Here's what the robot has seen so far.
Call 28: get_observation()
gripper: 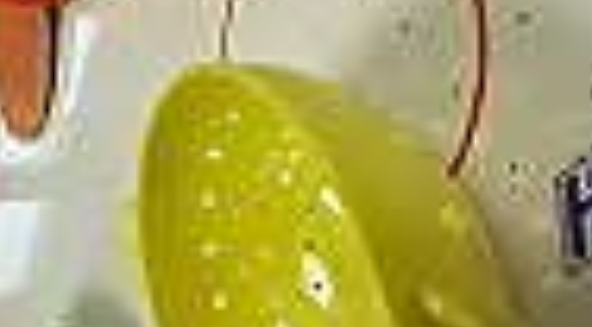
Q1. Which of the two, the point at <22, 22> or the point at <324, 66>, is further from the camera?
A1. the point at <22, 22>

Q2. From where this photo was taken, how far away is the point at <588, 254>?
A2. ~12.0cm

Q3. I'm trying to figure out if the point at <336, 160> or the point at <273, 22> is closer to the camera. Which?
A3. the point at <336, 160>

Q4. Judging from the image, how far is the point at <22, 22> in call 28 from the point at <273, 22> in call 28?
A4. ~28.4cm

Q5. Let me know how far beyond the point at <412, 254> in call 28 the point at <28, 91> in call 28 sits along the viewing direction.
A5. ~33.3cm

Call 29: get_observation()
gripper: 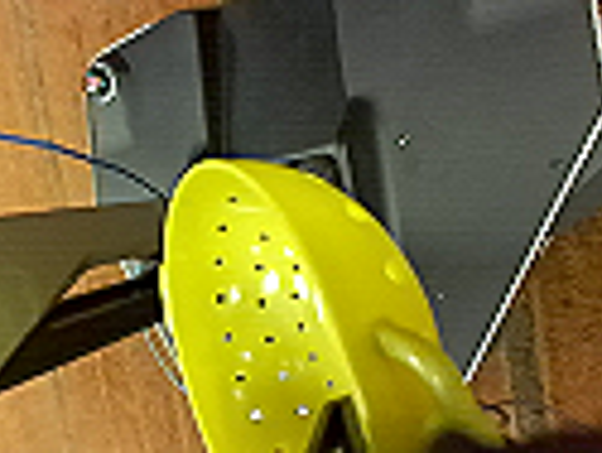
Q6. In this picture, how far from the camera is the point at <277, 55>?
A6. ~53.9cm

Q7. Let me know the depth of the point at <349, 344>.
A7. ~12.2cm

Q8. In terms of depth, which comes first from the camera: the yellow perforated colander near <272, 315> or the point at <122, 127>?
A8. the yellow perforated colander near <272, 315>

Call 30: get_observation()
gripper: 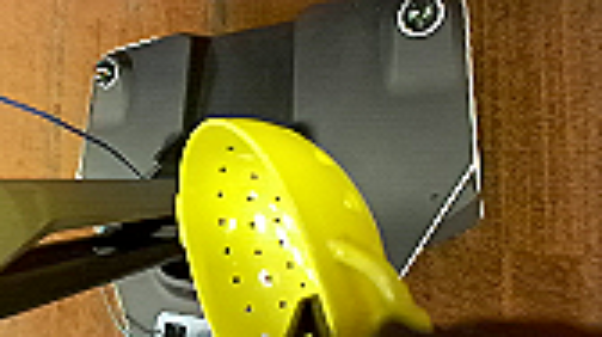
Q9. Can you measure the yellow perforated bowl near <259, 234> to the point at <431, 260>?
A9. ~55.4cm

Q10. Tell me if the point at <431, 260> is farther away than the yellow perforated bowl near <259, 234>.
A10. yep

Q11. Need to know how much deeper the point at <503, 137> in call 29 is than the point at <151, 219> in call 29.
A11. ~14.9cm

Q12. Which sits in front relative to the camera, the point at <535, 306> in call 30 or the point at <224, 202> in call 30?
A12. the point at <224, 202> in call 30

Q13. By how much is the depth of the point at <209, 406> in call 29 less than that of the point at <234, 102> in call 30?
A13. 34.3cm

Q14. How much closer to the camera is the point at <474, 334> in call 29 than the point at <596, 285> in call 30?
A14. 16.8cm

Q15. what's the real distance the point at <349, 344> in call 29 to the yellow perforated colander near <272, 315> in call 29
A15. ~8.5cm

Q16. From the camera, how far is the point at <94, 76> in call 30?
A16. ~59.6cm

